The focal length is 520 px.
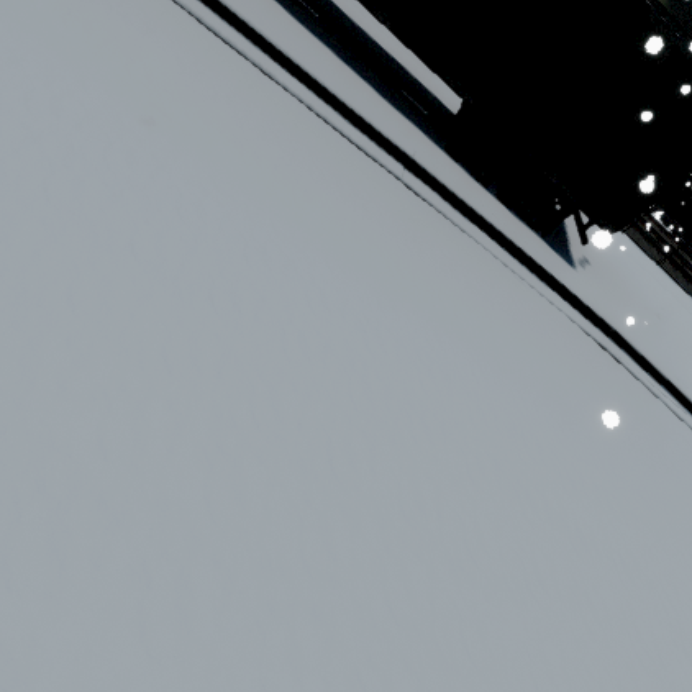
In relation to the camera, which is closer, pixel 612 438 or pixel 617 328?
pixel 612 438

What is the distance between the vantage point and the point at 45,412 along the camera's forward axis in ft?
9.46

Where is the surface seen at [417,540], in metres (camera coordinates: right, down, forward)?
(0.52, 1.32, 3.81)

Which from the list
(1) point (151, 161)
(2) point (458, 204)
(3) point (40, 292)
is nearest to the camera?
(3) point (40, 292)

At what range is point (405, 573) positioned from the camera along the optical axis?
360 cm

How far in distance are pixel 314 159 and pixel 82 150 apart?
2743 mm

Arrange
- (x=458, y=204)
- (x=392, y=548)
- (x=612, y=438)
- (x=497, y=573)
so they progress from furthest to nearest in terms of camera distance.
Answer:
1. (x=458, y=204)
2. (x=612, y=438)
3. (x=497, y=573)
4. (x=392, y=548)

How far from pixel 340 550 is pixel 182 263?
7.39 ft

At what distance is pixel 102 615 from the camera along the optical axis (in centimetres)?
257

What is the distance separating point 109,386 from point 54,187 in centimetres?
153

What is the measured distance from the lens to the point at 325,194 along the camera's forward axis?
19.0ft

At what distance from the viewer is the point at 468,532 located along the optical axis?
13.6 ft

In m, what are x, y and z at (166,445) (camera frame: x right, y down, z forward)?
(-0.97, 0.52, 3.14)

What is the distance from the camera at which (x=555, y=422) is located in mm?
5961

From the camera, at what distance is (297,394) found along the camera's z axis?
12.8 feet

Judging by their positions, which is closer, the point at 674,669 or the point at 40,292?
the point at 40,292

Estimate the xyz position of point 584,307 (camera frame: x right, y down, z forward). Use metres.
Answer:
(4.06, -0.67, 8.46)

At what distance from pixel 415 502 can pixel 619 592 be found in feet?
7.85

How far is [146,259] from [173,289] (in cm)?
28

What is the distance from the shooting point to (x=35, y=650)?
240 centimetres

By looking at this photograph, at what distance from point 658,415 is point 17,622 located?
850 centimetres

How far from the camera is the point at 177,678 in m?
2.61

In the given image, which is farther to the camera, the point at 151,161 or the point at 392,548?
the point at 151,161
